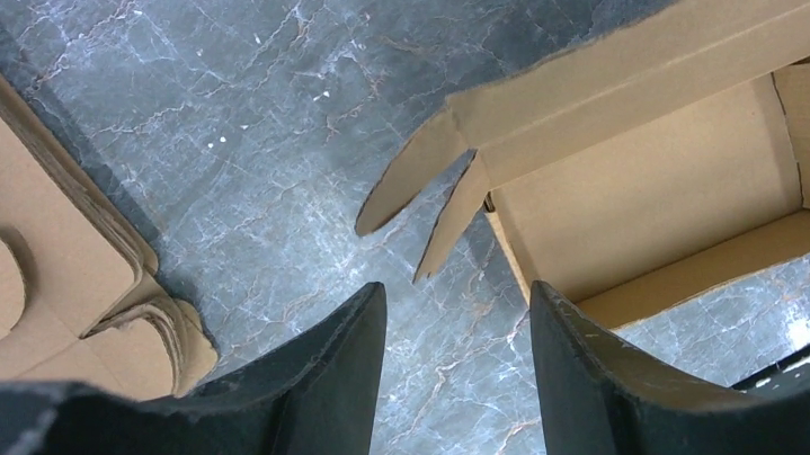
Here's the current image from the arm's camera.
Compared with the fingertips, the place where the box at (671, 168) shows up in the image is higher.
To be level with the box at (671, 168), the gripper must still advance 124 millimeters.
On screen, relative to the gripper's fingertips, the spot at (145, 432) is lower.
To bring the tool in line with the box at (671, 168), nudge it right.
